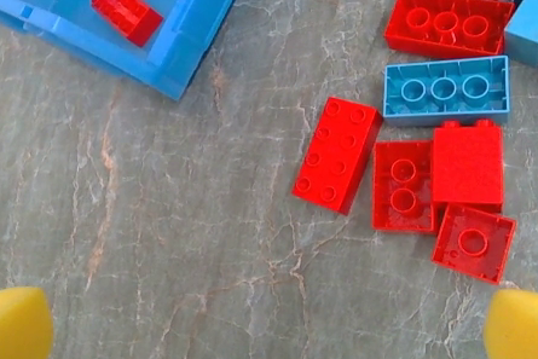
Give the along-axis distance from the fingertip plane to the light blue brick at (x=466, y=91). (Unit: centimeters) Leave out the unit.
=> 17.4
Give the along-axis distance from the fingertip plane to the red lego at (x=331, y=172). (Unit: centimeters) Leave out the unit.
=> 16.7
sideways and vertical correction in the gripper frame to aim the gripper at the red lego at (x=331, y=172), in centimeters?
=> 3.7 right, then 6.6 down
